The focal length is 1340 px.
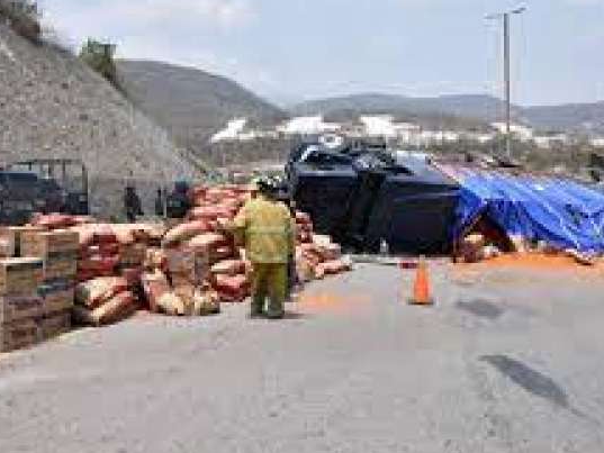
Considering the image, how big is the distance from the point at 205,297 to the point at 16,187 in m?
12.2

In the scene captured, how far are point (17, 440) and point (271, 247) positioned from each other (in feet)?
25.4

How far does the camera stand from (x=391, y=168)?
98.8 ft

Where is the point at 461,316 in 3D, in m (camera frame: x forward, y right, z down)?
(17.18, 2.05, 1.16)

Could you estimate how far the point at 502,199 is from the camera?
29.6m

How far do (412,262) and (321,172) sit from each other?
4.44 metres

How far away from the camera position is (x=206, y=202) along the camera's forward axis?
2346 cm

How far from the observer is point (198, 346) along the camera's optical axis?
45.4 feet

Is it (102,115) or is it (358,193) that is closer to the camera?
(358,193)

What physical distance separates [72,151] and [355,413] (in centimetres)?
3947

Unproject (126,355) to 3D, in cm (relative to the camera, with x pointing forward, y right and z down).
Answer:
(1328, -174, 128)

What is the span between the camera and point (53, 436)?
917cm

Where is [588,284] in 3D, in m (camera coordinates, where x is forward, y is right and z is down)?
(22.95, 4.93, 1.00)

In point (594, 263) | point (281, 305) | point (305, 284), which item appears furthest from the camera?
point (594, 263)

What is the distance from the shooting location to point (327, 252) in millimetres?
24168

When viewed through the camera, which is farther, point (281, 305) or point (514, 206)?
point (514, 206)

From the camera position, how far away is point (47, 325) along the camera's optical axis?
14.9 metres

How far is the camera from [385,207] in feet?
97.3

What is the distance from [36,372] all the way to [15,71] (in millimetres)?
39368

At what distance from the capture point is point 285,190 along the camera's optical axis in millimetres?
29586

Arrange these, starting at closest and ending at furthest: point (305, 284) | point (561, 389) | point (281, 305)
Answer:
point (561, 389) → point (281, 305) → point (305, 284)

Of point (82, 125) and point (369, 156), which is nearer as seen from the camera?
point (369, 156)

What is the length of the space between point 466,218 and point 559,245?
2.38 m
